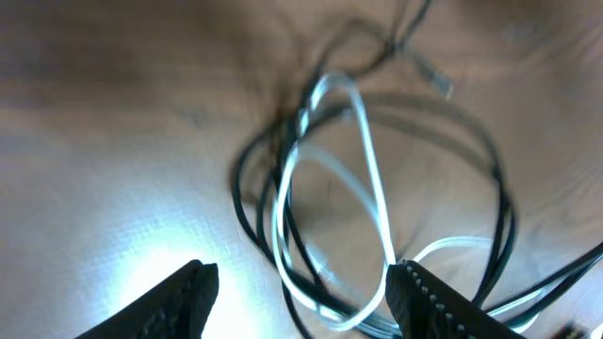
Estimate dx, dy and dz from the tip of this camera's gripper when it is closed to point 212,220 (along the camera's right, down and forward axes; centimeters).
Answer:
(-5.5, -0.3, 9.3)

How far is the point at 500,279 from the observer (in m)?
0.357

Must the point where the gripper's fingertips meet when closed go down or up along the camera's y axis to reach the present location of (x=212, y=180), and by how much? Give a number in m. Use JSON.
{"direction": "up", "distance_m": 0.028}

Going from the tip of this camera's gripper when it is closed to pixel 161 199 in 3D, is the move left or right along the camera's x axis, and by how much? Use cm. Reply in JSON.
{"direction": "left", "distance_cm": 8.0}

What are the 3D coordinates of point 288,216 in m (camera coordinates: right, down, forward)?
(-0.010, 0.032, 0.213)

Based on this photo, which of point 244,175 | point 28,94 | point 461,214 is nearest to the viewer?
point 28,94

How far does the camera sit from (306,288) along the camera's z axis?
0.749ft

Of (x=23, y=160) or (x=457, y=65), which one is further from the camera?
(x=457, y=65)

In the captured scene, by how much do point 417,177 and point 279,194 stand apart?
0.131m

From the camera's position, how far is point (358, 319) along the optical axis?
256 mm

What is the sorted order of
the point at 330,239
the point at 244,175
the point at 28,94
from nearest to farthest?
the point at 28,94 → the point at 244,175 → the point at 330,239

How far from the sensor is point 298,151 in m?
0.209

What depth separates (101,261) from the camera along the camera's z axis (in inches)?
6.43

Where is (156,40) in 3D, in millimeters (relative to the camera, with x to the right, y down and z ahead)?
(-78, -69, 161)

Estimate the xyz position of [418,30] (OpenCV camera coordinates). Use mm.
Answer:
(92, -112, 244)

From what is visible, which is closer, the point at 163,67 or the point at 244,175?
the point at 163,67

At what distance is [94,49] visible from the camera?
0.149 m

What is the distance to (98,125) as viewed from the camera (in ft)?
0.506

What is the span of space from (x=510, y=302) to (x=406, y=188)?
0.249 meters

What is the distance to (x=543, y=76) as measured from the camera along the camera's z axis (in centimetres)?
33.7

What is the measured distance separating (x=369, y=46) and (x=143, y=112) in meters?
0.159

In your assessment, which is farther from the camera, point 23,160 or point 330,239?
point 330,239

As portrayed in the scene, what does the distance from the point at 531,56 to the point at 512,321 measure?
1.047 feet

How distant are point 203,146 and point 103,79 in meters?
0.059

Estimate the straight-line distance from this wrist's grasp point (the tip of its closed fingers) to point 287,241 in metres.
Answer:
0.121

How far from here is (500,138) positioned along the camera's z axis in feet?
1.038

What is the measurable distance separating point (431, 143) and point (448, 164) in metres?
0.031
